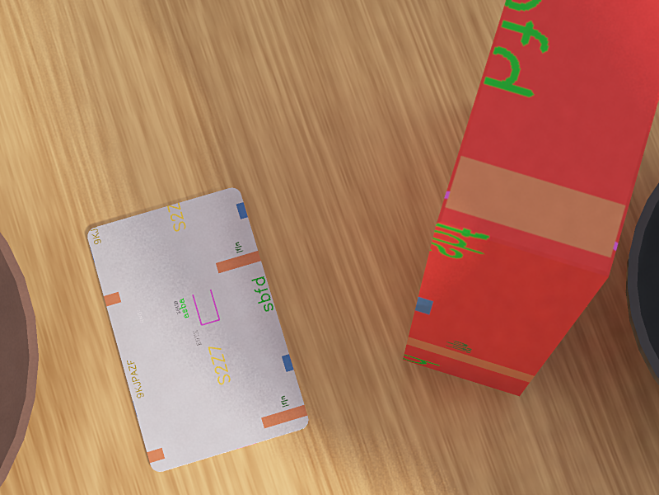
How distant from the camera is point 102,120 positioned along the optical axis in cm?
57.7

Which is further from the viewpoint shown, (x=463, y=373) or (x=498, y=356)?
(x=463, y=373)

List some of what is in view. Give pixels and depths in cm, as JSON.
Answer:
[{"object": "box", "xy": [538, 187], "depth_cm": 38.0}]

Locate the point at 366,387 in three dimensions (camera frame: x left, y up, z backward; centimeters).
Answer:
(-1.2, -4.6, -55.5)

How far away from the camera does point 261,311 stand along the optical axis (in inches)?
22.06

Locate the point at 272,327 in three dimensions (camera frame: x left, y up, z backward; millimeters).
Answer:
(19, -27, -559)

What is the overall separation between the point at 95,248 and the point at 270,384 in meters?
0.07

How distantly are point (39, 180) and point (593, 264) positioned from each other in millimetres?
254

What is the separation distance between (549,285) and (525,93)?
0.05 m

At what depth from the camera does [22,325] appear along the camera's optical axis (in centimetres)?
53.3

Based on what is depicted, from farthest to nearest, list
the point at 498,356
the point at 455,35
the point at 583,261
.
the point at 455,35
the point at 498,356
the point at 583,261

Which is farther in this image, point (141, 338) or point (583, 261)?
point (141, 338)

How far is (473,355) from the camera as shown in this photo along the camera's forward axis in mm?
511

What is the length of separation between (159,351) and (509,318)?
0.501 ft

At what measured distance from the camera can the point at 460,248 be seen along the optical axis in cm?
39.3

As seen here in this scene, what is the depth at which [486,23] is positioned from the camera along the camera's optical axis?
1.920 ft

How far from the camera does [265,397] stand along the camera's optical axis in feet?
1.82

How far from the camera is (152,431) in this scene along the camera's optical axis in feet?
1.81
